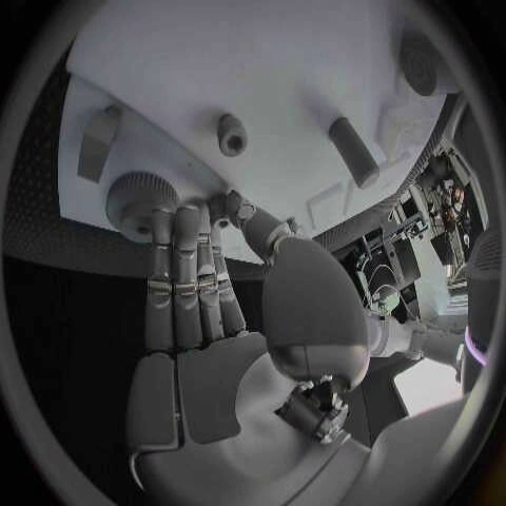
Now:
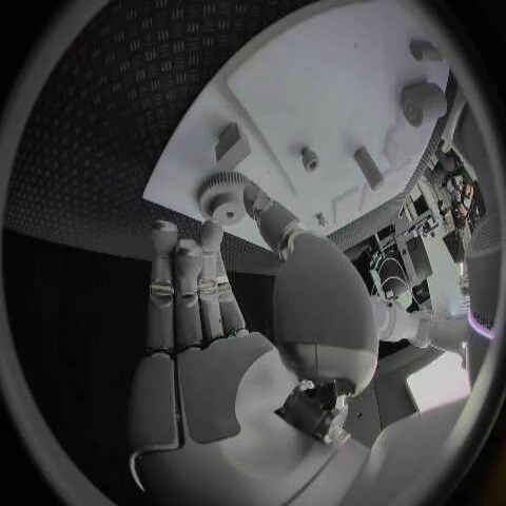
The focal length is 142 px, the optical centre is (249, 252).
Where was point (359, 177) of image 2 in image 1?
[342, 171]
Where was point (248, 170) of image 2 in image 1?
[159, 166]
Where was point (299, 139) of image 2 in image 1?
[211, 102]
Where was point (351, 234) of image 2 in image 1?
[336, 238]
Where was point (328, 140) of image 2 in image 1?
[273, 100]
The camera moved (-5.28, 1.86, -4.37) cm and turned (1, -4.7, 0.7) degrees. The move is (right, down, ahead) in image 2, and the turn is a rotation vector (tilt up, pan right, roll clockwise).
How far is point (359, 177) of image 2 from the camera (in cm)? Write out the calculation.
Same point in image 1: (342, 171)
Lens distortion: too large to triangulate
Estimated depth ≈ 16.3 cm
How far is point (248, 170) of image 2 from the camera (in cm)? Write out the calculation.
Same point in image 1: (159, 166)
Lens distortion: too large to triangulate
Estimated depth ≈ 12.6 cm
